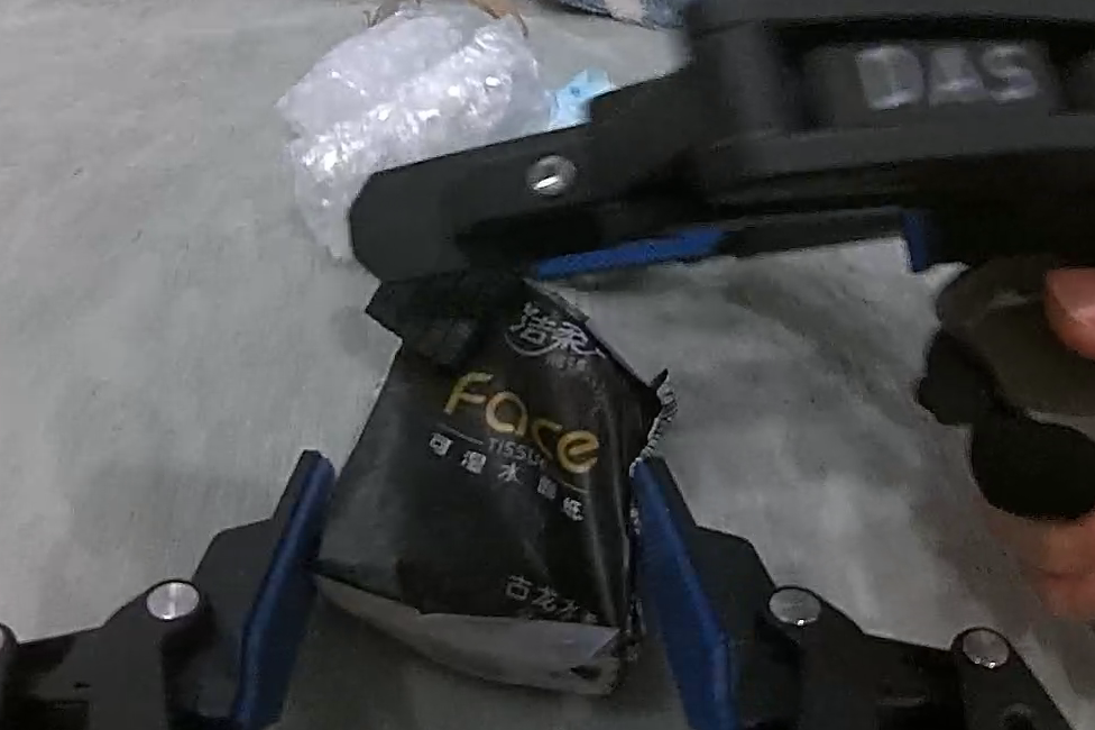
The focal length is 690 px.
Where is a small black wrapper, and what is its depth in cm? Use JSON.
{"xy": [476, 531], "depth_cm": 10.4}
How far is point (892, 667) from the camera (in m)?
0.065
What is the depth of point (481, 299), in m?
0.136
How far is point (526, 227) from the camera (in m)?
0.095
